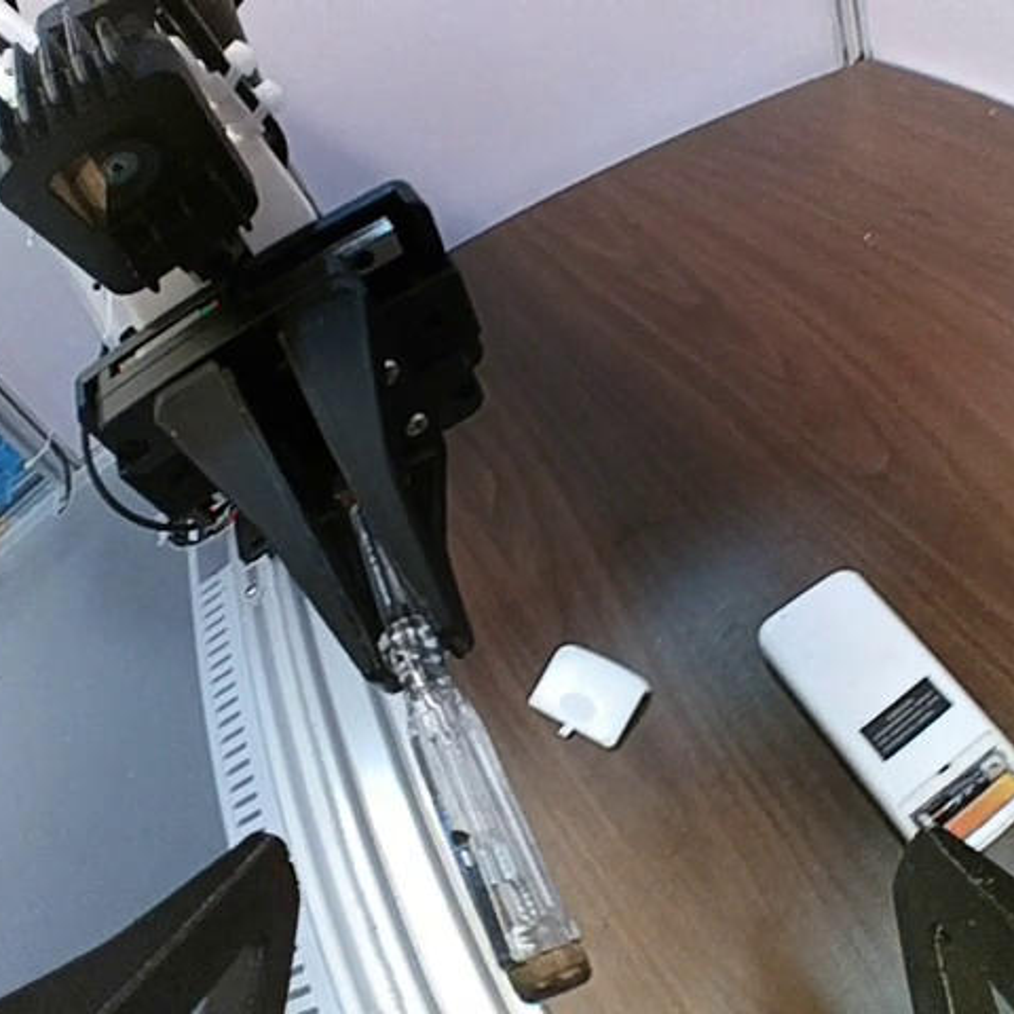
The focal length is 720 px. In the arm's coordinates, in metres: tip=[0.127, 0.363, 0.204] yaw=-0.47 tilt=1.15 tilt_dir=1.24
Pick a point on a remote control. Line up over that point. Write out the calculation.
Remote control: pixel (877, 687)
Going straight down, the gripper lands at: (746, 960)
Offset right in the picture ≈ 0.066 m
Offset up in the picture ≈ 0.099 m
Picture right, in the arm's axes = (cos(yaw), sin(yaw)) = (cos(-0.47), sin(-0.47)) = (0.892, -0.453)
Picture up, in the arm's axes = (-sin(yaw), cos(yaw)) = (0.453, 0.892)
Move = offset right * picture right + offset up * picture up = 0.066 * (0.892, -0.453) + 0.099 * (0.453, 0.892) = (0.104, 0.058) m
New position = tip + move = (0.127, 0.363) + (0.104, 0.058) = (0.231, 0.421) m
Length of the move = sqrt(0.104^2 + 0.058^2) = 0.119 m
Lined up already (within 0.02 m)? 0.119 >= 0.02, so no
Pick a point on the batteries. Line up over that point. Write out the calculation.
Batteries: pixel (974, 803)
Going straight down, the gripper lands at: (746, 960)
Offset right in the picture ≈ 0.095 m
Offset up in the picture ≈ 0.044 m
Picture right, in the arm's axes = (cos(yaw), sin(yaw)) = (cos(-0.47), sin(-0.47)) = (0.892, -0.453)
Picture up, in the arm's axes = (-sin(yaw), cos(yaw)) = (0.453, 0.892)
Move = offset right * picture right + offset up * picture up = 0.095 * (0.892, -0.453) + 0.044 * (0.453, 0.892) = (0.105, -0.004) m
New position = tip + move = (0.127, 0.363) + (0.105, -0.004) = (0.232, 0.359) m
Length of the move = sqrt(0.105^2 + (-0.004)^2) = 0.105 m
Lined up already (within 0.02 m)? 0.105 >= 0.02, so no
